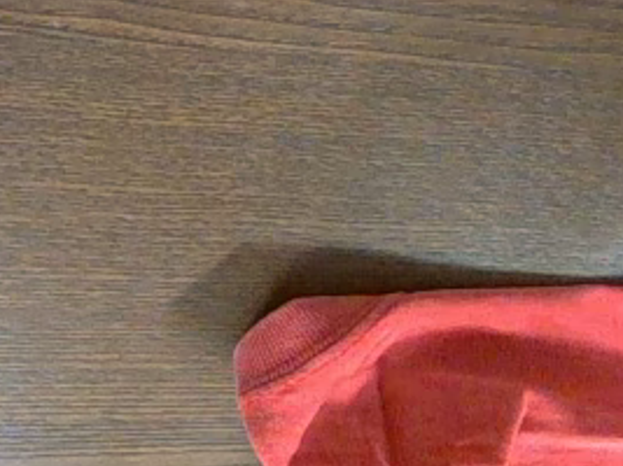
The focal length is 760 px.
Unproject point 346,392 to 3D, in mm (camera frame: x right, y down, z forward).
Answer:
(11, 52, 245)

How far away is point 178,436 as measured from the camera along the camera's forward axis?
26.2cm

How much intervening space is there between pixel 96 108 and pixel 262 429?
0.114m

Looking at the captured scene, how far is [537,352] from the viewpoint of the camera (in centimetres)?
25.7

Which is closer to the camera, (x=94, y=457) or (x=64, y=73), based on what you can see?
(x=64, y=73)

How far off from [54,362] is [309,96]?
0.121 meters

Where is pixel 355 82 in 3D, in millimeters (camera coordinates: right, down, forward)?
(13, -46, 236)

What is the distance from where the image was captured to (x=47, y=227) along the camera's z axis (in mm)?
235

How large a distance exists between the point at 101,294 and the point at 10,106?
0.213 ft

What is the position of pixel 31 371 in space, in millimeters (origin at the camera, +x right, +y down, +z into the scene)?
(-94, 46, 247)

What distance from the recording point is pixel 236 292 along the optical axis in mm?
250

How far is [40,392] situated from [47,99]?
9.8 cm

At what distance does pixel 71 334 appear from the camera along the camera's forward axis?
245 millimetres

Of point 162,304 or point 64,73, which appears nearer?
point 64,73

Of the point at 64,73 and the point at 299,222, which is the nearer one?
the point at 64,73

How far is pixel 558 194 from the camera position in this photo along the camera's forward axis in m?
0.257

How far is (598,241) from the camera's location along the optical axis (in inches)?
10.38

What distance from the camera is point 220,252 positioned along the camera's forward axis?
0.805ft

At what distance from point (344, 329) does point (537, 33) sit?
11.0 cm

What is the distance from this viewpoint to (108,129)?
0.229 m
